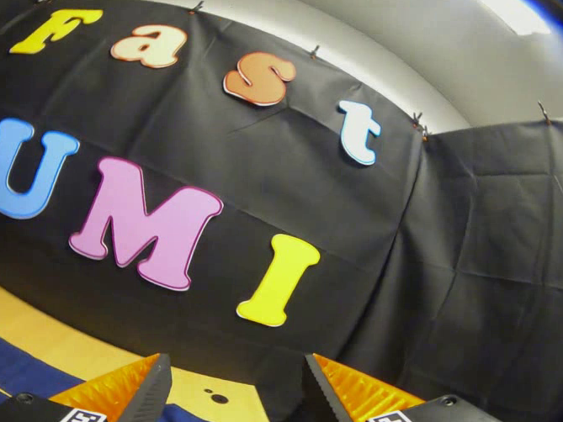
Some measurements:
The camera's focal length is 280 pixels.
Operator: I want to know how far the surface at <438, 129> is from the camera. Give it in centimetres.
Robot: 124 centimetres
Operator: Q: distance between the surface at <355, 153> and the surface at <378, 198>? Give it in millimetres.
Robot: 188 millimetres
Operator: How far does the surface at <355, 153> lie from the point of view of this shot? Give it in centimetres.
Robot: 85 centimetres
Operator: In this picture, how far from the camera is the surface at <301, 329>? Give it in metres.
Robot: 0.77 metres
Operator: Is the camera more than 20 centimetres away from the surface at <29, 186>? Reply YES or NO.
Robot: YES
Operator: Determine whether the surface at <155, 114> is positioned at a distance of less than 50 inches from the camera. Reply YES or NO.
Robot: YES
